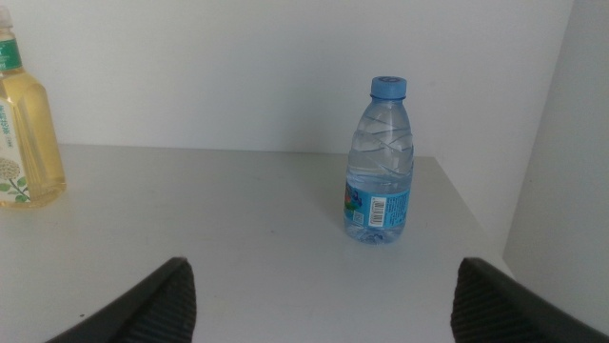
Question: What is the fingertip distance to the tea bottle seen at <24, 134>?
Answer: 17.7 inches.

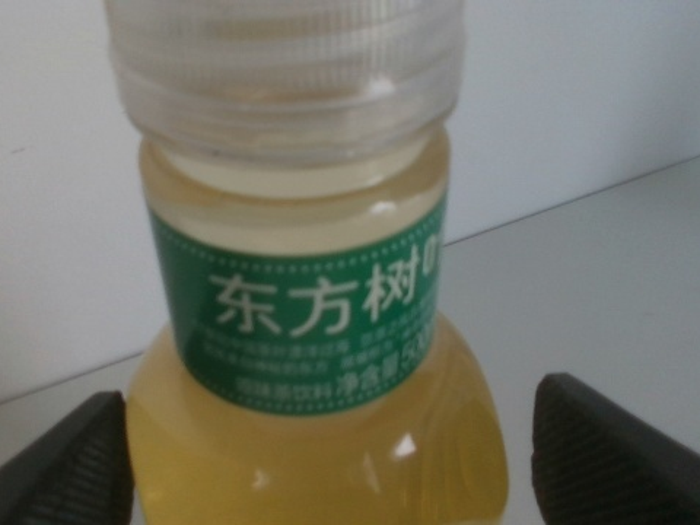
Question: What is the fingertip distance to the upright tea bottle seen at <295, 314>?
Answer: 8.0 inches.

